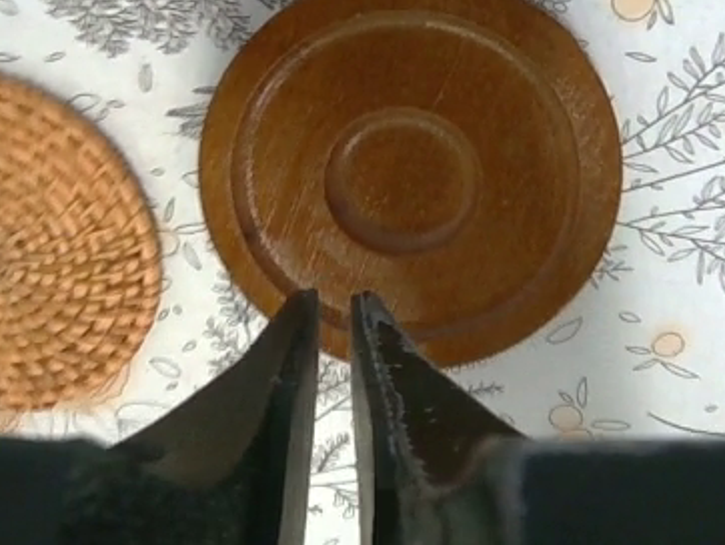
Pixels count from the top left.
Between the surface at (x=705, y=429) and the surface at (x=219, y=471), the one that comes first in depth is the surface at (x=219, y=471).
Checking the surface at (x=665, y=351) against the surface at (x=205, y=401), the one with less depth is the surface at (x=205, y=401).
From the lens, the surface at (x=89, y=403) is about 25.2 cm away.
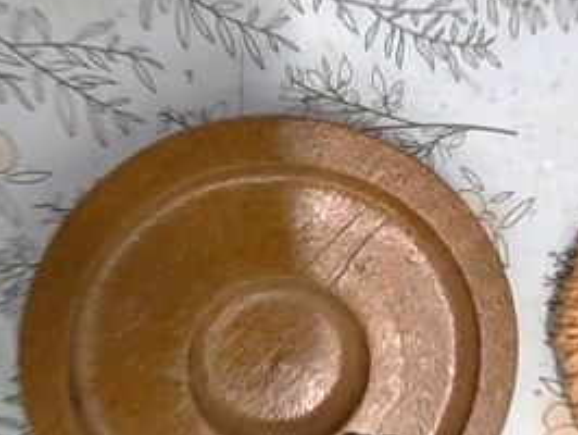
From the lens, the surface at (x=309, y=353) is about 18.9 cm away.
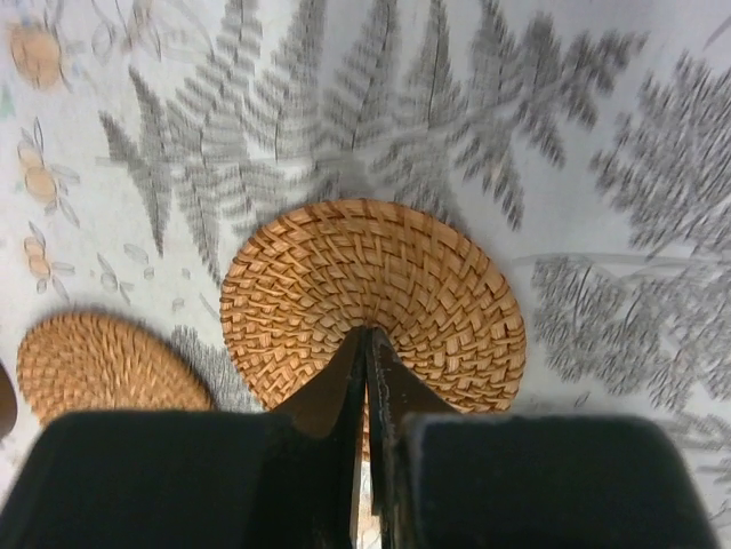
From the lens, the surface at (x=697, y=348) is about 13.5 cm away.
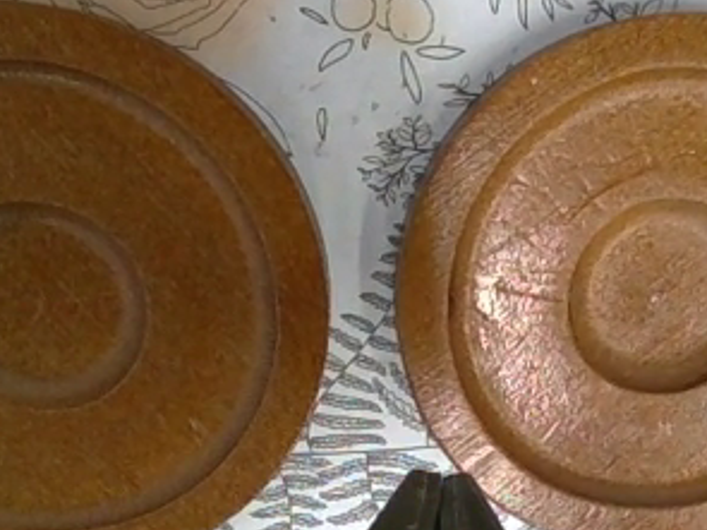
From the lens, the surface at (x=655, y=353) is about 18.8 cm away.
